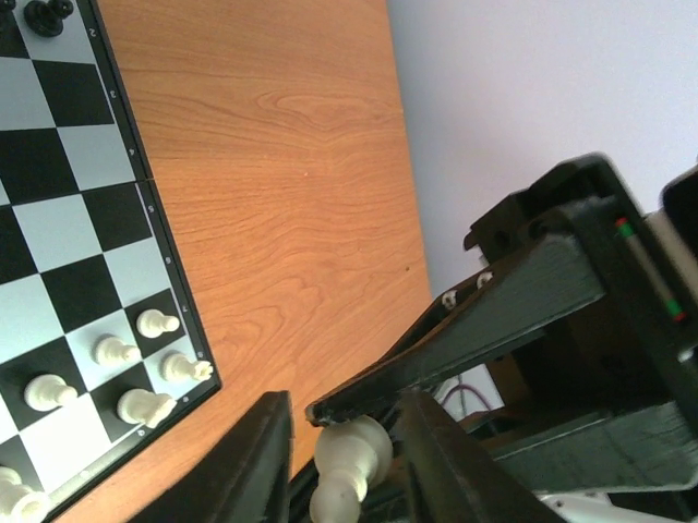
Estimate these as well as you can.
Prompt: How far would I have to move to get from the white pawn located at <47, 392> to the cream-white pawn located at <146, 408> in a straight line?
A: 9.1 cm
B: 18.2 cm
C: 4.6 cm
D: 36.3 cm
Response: C

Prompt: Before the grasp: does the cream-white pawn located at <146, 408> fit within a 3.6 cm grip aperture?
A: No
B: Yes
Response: B

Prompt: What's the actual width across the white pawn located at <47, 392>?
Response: 1.9 cm

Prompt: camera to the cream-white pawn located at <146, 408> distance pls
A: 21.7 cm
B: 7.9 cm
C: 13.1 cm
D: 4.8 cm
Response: A

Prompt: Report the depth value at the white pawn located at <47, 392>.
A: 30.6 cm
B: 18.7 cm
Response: B

